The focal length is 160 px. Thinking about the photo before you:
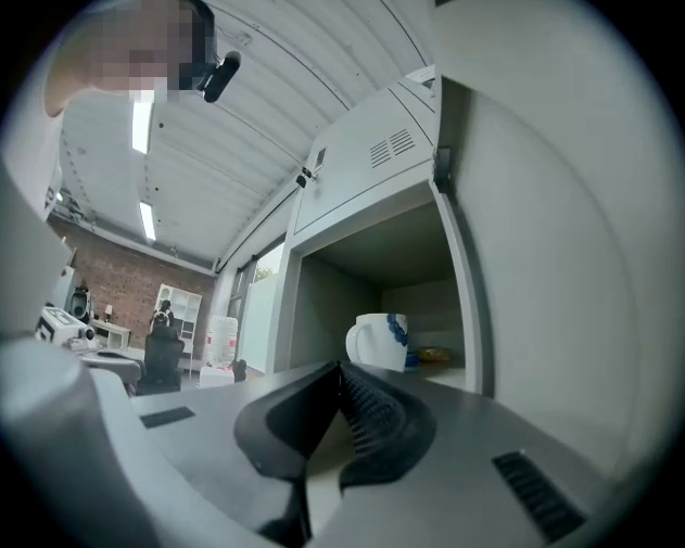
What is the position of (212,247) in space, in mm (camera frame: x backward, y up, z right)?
(-3055, 585, -2869)

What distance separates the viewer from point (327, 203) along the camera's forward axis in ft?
0.844

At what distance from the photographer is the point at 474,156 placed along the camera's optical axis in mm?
75

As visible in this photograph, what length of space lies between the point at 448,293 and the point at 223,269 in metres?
4.377

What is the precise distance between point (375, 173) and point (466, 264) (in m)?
0.171

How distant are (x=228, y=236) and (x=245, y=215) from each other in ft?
2.760

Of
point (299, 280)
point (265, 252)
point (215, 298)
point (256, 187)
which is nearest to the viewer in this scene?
point (299, 280)

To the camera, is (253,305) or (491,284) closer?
(491,284)

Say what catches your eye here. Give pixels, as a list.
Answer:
- distant brick wall (116, 283)

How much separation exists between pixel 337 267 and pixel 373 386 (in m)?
0.325

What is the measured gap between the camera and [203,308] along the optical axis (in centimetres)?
326.6

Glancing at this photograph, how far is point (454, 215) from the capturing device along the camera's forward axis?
0.379ft

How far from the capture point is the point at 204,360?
2.941 m

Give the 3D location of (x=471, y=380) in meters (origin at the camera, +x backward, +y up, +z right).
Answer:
(-0.076, -0.067, 0.082)

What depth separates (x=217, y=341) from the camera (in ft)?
3.723

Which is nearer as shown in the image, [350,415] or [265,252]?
[350,415]

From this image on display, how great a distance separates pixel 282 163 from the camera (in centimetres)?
151.9

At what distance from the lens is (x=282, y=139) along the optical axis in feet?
4.174
